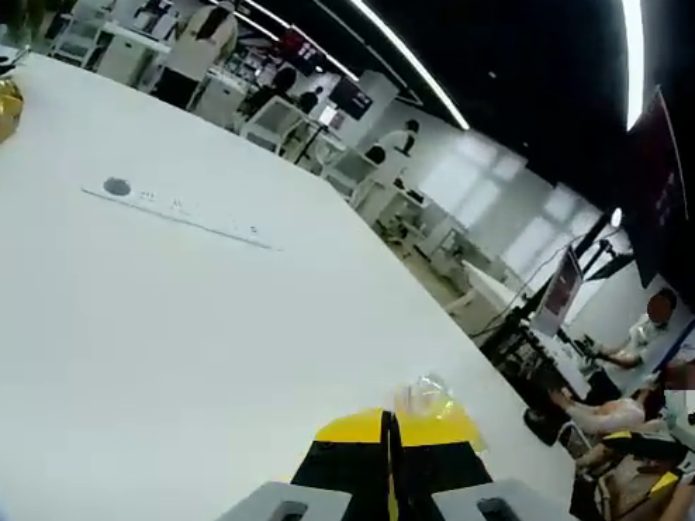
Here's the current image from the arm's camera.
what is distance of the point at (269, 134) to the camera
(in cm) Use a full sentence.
From the viewpoint of this photo, the point at (269, 134) is 237.4 centimeters away.
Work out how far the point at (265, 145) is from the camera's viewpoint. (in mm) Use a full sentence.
The depth of the point at (265, 145) is 2430 millimeters.
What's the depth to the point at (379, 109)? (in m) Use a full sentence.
The camera sees the point at (379, 109) at a depth of 5.438 meters.
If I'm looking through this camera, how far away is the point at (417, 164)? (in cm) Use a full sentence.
The estimated depth of the point at (417, 164) from the camera is 559.5 centimeters.
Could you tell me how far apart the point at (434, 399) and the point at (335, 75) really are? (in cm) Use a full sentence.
A string stretched from the point at (434, 399) to the point at (335, 75) would measure 697.8 centimeters.
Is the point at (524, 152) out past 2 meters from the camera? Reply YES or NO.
YES.
